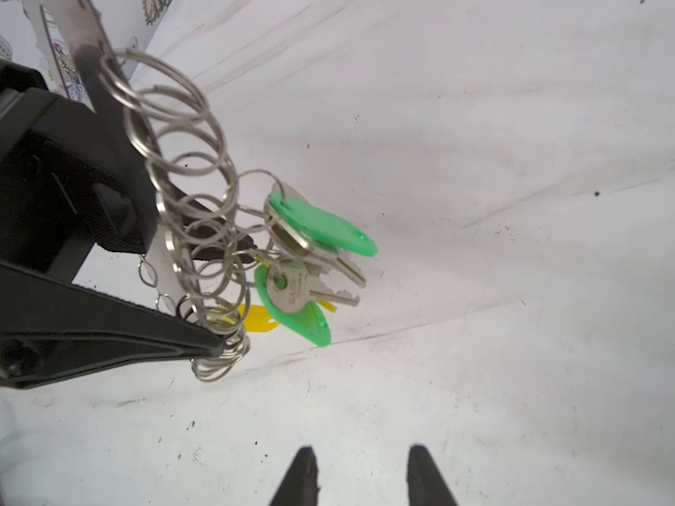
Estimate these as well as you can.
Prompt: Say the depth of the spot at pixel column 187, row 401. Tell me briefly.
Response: That's 315 mm.

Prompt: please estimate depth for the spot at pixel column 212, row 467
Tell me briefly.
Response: Estimated at 277 mm.

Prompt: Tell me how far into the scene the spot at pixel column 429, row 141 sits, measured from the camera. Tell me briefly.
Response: 263 mm.

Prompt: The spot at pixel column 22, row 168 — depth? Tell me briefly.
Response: 134 mm or so.

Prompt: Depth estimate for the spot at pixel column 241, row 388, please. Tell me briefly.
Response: Roughly 286 mm.

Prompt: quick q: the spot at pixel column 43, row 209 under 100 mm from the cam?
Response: no

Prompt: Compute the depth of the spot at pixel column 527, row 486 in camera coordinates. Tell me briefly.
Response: Maybe 168 mm.

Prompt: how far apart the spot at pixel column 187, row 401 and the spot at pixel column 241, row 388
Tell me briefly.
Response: roughly 60 mm

